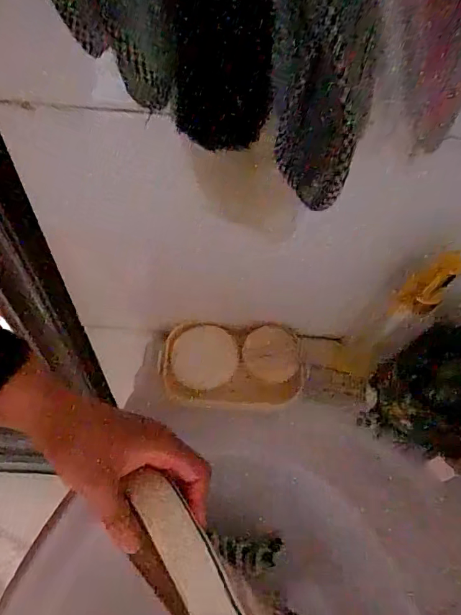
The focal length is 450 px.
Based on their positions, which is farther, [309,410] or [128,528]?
[309,410]

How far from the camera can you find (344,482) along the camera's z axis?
395 millimetres

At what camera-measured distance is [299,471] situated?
0.399m

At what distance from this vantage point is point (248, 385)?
42.0 cm

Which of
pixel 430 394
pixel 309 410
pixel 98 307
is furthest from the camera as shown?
pixel 98 307

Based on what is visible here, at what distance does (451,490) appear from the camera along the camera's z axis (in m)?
0.372

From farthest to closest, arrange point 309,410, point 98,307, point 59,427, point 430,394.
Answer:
1. point 98,307
2. point 309,410
3. point 430,394
4. point 59,427

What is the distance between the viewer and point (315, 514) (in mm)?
391

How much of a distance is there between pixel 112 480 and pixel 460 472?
279mm

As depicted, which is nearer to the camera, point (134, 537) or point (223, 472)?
point (134, 537)

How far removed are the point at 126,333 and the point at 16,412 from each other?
18.8cm

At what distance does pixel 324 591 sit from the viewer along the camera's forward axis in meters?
0.376

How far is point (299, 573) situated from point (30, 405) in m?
0.263

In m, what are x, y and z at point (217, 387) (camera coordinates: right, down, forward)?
(-0.012, 0.075, 0.418)

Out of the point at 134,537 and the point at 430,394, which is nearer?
the point at 134,537

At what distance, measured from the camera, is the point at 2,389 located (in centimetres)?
29.2

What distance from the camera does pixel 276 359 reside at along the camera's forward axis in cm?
42.1

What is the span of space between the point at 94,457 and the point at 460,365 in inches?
11.28

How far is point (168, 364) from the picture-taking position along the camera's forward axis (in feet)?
1.383

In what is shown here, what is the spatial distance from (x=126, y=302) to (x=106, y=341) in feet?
0.160

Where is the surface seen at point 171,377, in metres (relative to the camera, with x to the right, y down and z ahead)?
(-0.055, 0.065, 0.419)

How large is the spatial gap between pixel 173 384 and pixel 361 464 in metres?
0.183

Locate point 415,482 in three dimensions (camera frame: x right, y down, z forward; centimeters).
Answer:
(15.7, 14.9, 38.2)
